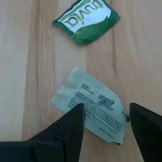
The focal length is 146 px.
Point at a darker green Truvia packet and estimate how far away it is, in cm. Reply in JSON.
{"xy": [87, 19], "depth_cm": 12.5}
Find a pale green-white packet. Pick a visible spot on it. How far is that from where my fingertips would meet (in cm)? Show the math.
Where the fingertips would meet: at (105, 108), depth ≈ 11.0 cm
Pale green-white packet: at (90, 104), depth ≈ 10.8 cm
Ahead = object depth - fingertip depth = 10.8 - 11.0 = -0.2 cm
Right of the fingertips ≈ -1.1 cm
Down from the fingertips ≈ -0.3 cm
Distance = √(ahead² + right² + down²) = √((-0.2)² + (-1.1)² + (-0.3)²) = 1.2 cm
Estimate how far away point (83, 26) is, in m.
0.123
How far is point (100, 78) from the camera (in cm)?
11.7
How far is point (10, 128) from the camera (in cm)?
9.9
